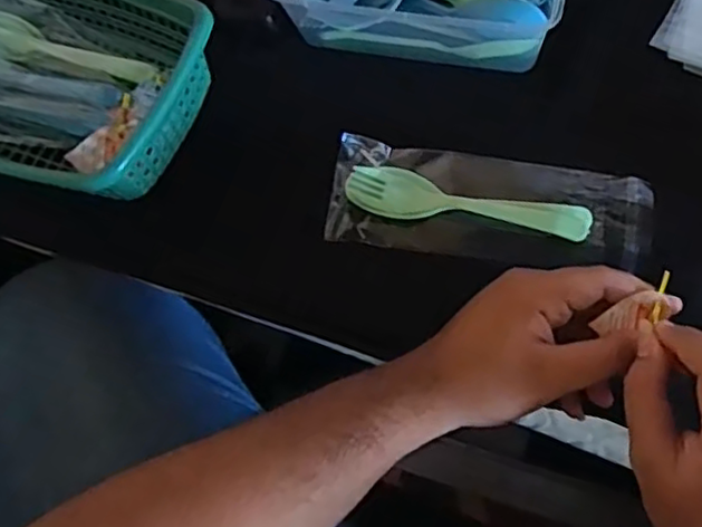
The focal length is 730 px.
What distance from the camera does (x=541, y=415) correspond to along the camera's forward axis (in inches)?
19.73

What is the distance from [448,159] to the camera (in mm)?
472

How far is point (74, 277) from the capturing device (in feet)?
1.814

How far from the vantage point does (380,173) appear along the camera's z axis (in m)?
0.476

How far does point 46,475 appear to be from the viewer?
52.0 centimetres

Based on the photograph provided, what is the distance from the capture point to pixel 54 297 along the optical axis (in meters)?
0.547

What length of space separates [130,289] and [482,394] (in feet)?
0.964

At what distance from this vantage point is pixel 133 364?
21.66 inches

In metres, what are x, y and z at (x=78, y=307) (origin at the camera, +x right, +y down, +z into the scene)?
(-0.181, 0.026, 0.542)

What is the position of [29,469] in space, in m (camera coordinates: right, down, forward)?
(-0.199, 0.127, 0.520)

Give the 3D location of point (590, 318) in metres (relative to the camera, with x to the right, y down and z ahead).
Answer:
(0.131, 0.029, 0.386)

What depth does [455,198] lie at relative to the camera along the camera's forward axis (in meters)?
0.465

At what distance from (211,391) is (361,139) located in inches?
9.12

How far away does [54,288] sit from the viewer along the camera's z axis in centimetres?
55.2
